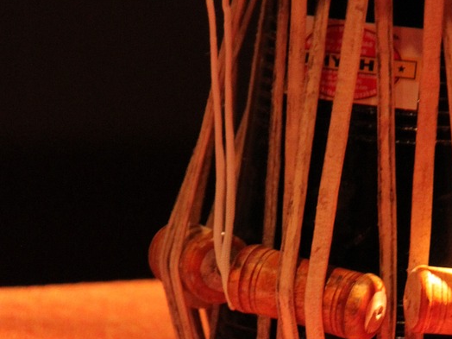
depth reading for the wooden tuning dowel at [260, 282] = 0.946 m
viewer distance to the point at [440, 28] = 0.926 m
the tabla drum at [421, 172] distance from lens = 0.936 m
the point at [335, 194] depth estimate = 0.939 m
